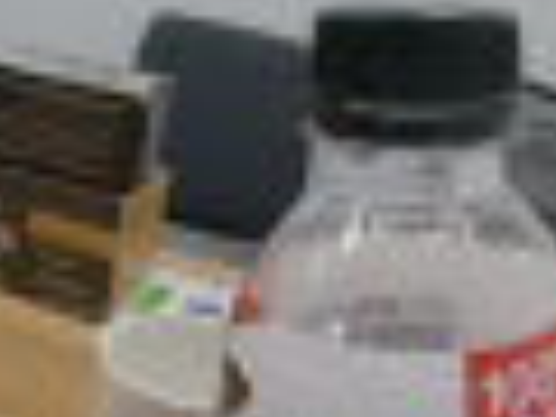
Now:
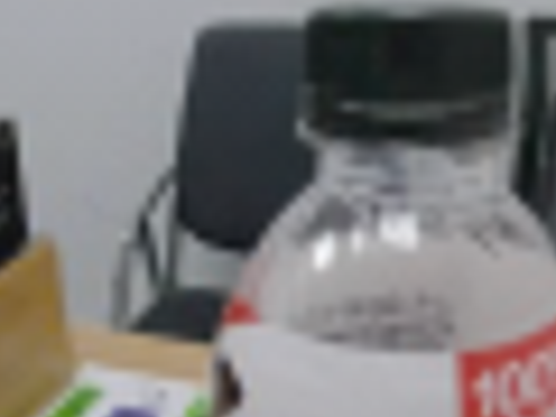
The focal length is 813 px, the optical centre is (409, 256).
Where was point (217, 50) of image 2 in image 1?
[168, 39]
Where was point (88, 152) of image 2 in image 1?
hidden
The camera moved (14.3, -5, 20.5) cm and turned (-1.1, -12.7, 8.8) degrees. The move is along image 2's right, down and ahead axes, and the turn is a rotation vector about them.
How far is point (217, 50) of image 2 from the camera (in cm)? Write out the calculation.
In image 1: (168, 39)
Lens distortion: too large to triangulate
Depth by eye: about 133.3 cm
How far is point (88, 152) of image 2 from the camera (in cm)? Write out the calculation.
In image 1: hidden, so can't triangulate
Depth by eye: about 167.7 cm
